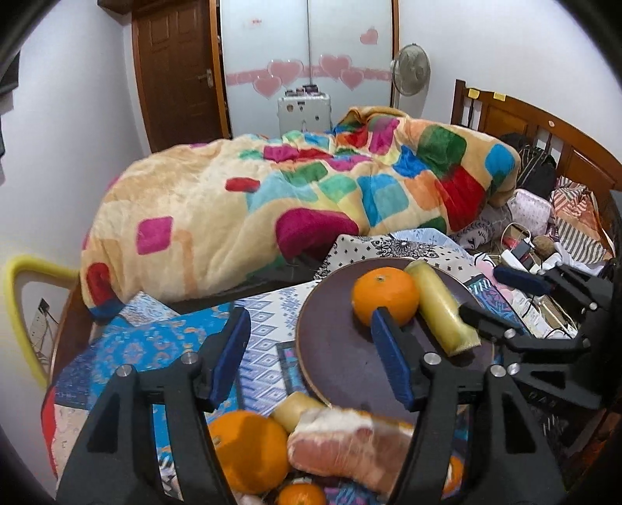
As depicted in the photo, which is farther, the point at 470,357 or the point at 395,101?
the point at 395,101

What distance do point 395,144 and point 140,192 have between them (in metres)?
0.76

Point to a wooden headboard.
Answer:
(544, 128)

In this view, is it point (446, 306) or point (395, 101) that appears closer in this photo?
point (446, 306)

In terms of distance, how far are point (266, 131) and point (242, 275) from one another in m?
1.71

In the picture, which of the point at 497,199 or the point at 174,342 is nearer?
the point at 174,342

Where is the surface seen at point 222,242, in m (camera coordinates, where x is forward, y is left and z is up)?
(0.417, 0.164, 0.014)

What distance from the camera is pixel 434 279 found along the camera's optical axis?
0.704 feet

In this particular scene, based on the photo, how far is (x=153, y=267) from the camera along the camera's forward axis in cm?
39.1

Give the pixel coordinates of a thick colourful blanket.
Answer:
[271, 202]

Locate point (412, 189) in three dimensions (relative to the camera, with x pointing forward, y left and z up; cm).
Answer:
(51.3, -23.7, 14.4)

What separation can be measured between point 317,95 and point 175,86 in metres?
1.53

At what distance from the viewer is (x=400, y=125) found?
0.66 metres

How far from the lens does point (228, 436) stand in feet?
0.36

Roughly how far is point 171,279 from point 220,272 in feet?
0.34

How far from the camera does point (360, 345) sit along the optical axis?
205 millimetres

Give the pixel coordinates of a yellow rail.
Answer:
[10, 295]

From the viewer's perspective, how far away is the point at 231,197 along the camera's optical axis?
47.5 centimetres

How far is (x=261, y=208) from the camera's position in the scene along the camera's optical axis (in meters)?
0.41

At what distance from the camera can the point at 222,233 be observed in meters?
0.43
